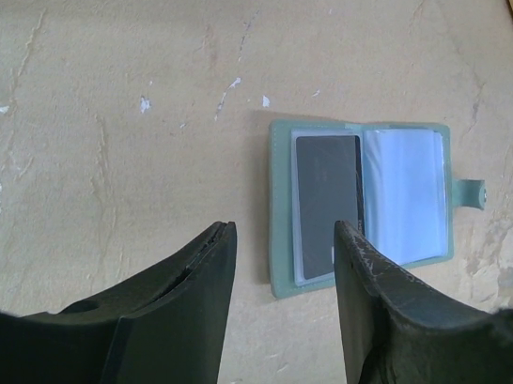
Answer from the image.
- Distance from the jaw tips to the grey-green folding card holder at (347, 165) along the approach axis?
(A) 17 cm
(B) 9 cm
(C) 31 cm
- (B)
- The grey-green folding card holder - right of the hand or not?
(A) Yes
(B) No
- (A)
